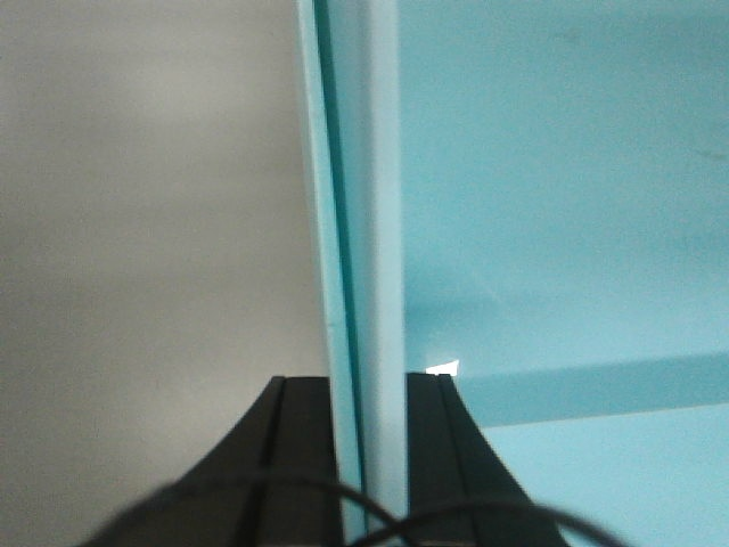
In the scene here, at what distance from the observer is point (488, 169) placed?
0.20 metres

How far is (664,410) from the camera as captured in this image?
0.21 meters

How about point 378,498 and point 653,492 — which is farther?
point 653,492

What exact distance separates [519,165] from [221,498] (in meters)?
0.16

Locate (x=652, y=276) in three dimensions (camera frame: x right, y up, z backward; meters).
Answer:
(0.106, -0.010, -0.200)

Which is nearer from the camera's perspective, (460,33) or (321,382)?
(321,382)

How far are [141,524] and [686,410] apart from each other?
0.21 metres

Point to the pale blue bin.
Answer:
(547,228)

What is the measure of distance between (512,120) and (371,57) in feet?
0.44

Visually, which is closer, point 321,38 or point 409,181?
point 321,38

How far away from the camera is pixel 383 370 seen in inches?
3.15

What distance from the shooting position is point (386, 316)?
8.0cm

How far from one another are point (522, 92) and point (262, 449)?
0.16 metres

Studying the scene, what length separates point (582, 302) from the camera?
198mm

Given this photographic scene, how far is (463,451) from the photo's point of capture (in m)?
0.08

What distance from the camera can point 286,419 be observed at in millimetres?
90

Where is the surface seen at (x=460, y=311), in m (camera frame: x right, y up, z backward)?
(0.041, -0.023, -0.209)

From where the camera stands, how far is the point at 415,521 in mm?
68
